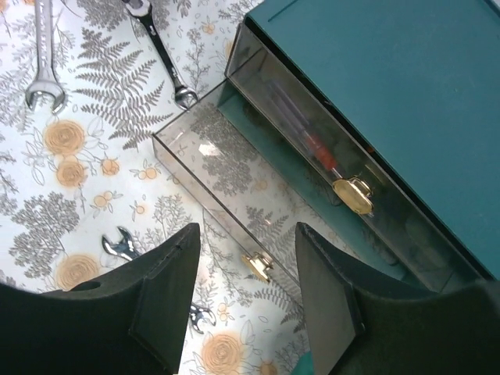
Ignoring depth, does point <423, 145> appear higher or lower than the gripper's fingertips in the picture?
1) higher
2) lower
1)
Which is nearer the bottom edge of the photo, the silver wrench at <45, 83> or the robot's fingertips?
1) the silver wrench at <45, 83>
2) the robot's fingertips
2)
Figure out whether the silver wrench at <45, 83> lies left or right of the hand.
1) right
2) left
2)
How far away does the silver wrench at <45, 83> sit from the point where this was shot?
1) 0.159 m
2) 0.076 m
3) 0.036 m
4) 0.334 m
4)
